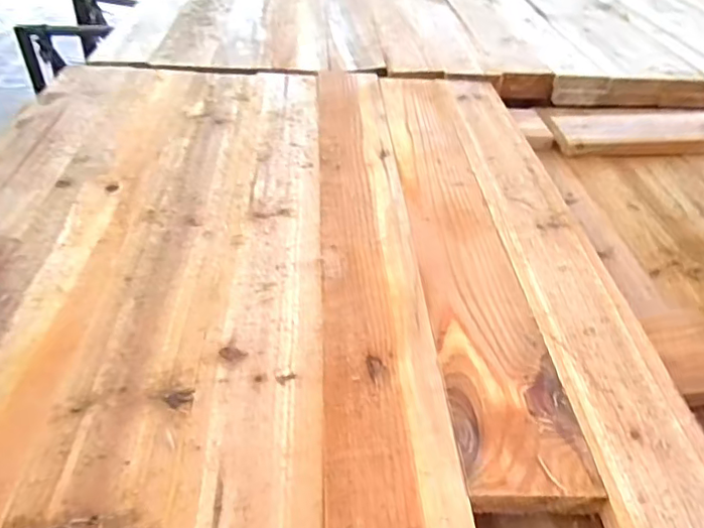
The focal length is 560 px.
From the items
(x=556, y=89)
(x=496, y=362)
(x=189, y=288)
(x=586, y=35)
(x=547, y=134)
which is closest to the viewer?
(x=496, y=362)

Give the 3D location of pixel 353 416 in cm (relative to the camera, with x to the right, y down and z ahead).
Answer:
(0.1, 7.3, 26.8)

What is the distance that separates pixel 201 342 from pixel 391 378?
0.334 ft

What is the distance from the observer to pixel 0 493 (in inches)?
8.97

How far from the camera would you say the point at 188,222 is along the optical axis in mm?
381

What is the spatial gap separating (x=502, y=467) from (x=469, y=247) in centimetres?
16.6

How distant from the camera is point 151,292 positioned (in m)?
0.328

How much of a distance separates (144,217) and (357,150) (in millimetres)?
179

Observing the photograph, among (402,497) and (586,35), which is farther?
(586,35)

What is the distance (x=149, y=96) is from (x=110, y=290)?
0.265 metres

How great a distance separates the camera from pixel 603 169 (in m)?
0.534

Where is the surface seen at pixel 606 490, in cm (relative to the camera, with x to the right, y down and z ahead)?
(11.4, 10.1, 24.4)

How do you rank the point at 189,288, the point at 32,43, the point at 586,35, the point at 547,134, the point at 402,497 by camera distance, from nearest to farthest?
the point at 402,497, the point at 189,288, the point at 547,134, the point at 586,35, the point at 32,43

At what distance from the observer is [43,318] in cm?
30.6

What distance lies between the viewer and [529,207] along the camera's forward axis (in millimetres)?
420

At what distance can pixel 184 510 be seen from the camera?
0.748 ft

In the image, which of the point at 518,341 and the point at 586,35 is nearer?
the point at 518,341

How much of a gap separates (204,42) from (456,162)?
35.4cm

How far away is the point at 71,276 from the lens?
1.094 feet

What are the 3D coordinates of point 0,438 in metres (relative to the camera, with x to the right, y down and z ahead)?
(-0.152, 0.076, 0.247)

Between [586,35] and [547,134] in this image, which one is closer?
[547,134]

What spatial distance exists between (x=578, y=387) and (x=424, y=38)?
532 mm

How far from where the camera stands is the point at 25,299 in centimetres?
31.6
